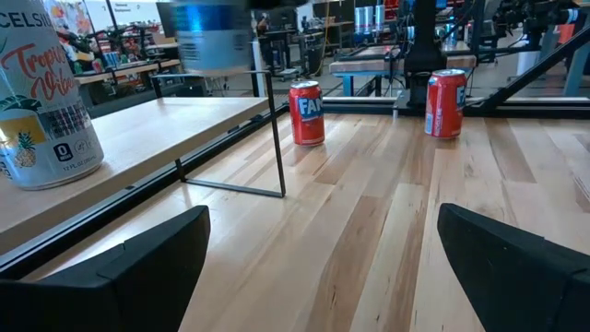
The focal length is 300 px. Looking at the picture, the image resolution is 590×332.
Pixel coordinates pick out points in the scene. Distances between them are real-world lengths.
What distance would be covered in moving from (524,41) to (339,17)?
2588mm

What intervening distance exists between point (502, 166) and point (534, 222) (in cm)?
14.8

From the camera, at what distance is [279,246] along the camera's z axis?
0.344 m

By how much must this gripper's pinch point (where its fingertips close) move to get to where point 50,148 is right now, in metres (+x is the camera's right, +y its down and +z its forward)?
(-0.165, -0.032, 0.076)

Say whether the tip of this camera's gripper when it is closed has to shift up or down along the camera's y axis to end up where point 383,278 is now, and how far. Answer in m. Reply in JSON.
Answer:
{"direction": "down", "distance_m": 0.087}

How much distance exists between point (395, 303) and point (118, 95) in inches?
139.29

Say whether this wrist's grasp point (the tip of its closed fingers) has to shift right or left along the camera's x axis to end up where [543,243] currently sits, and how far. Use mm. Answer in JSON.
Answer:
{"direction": "right", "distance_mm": 51}

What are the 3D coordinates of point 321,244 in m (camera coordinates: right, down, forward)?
(0.028, 0.087, 0.340)

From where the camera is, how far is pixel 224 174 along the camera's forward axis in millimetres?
538

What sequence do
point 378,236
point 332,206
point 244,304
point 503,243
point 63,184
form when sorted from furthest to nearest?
1. point 332,206
2. point 378,236
3. point 244,304
4. point 63,184
5. point 503,243

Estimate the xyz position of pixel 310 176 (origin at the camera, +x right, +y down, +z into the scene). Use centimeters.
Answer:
(2.2, 1.4, 49.6)

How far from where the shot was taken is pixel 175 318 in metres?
0.083

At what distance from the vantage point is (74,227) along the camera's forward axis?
1.284 ft

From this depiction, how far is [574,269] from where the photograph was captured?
0.061 meters

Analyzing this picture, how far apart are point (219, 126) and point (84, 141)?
0.122m

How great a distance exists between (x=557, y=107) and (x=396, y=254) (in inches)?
23.26

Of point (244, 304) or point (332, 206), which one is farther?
point (332, 206)

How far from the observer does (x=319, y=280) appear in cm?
29.2

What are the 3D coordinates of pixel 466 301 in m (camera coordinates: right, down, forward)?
(0.145, 0.114, 0.254)

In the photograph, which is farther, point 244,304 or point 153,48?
point 153,48

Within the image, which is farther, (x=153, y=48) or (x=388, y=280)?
(x=153, y=48)

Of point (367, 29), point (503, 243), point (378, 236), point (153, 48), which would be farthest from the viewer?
point (153, 48)

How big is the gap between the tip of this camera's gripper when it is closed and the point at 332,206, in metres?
0.303

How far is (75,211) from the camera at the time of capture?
18.5cm

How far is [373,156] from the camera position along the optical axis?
0.544 metres

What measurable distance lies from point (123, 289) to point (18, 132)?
178 mm

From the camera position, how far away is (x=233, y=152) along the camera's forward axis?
2.067 feet
